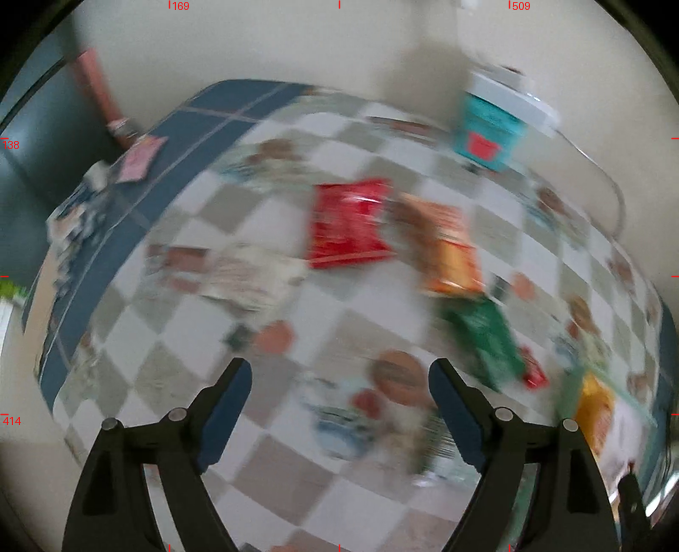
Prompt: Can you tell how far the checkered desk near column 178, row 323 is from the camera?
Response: 210 mm

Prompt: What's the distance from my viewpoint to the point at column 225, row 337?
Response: 206 mm

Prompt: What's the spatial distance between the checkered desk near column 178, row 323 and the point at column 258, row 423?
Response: 118 mm

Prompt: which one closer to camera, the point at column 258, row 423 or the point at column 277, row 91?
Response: the point at column 258, row 423

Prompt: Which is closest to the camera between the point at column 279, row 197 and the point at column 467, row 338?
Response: the point at column 467, row 338

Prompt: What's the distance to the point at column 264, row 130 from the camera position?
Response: 312 mm

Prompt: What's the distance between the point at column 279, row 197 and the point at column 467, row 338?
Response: 228 mm

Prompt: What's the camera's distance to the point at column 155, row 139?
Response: 296 mm

